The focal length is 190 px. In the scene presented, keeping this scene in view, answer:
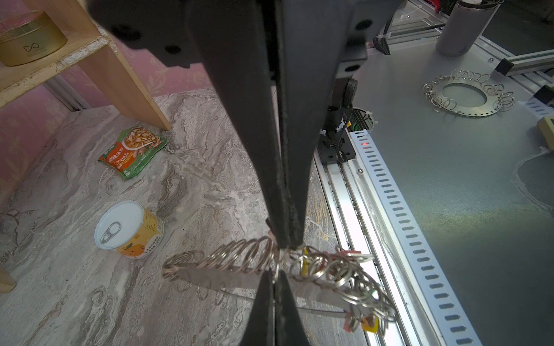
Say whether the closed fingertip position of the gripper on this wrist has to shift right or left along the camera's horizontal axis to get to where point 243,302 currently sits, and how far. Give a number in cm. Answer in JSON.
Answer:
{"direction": "left", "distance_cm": 4.4}

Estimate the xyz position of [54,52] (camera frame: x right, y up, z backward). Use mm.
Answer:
(-365, 181, -320)

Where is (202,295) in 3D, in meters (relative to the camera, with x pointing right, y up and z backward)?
(-0.110, -0.177, -0.294)

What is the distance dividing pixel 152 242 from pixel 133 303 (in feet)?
0.28

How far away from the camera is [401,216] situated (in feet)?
1.06

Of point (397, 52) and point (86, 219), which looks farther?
point (397, 52)

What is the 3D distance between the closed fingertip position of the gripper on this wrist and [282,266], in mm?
8

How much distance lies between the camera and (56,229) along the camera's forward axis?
0.39 m

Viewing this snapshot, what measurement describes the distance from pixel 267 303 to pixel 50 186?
2.117 ft

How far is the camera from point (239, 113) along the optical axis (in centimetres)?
5.7

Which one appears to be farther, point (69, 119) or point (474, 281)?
point (69, 119)

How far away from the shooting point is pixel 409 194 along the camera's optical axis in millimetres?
342

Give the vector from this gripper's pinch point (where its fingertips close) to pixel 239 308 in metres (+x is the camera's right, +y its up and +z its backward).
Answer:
(-0.050, -0.136, -0.185)

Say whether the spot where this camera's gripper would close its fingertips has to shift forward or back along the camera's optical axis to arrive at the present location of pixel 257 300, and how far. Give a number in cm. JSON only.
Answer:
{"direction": "back", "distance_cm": 2.0}

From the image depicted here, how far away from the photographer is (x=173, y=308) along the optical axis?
0.945ft

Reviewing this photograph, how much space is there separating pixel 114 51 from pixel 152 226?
309 mm

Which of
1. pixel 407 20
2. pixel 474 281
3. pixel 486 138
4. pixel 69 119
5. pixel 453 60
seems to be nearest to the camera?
pixel 474 281

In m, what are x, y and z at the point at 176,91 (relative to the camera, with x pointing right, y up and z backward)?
(-0.339, 0.251, -0.669)

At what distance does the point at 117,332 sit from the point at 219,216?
0.668ft

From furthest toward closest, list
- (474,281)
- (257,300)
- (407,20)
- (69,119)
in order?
(407,20) → (69,119) → (474,281) → (257,300)

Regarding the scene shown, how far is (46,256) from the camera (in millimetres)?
357

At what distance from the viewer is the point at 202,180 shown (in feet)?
1.35

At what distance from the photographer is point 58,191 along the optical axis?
0.44 m

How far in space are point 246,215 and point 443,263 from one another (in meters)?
0.31

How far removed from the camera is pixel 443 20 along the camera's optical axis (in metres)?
0.67

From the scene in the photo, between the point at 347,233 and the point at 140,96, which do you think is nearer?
the point at 347,233

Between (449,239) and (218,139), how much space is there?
0.47 m
